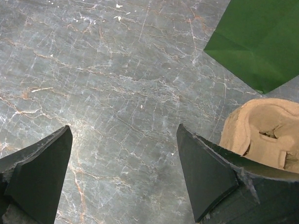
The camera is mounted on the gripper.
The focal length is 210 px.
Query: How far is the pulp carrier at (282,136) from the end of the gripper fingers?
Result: The pulp carrier at (282,136) is 21.5 cm away.
